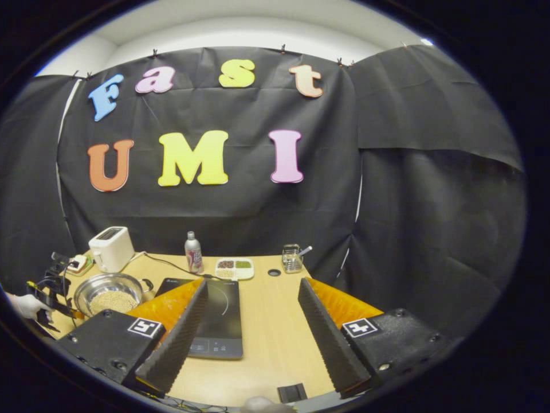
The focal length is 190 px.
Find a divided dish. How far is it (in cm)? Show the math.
Location: (234, 267)
Edges: (215, 269), (254, 269)
Span in the image = 254 - 215 = 39 px
True span: about 16.0 cm
Distance from the camera = focal length * true span / span in the image = 190 * 16.0 / 39 = 77.9 cm
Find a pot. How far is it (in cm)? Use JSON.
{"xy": [110, 292], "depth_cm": 44.5}
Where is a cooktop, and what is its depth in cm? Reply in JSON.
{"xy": [222, 321], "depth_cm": 40.2}
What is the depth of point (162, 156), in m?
0.784
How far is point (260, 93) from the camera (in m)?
0.749
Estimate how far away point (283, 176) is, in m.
0.845
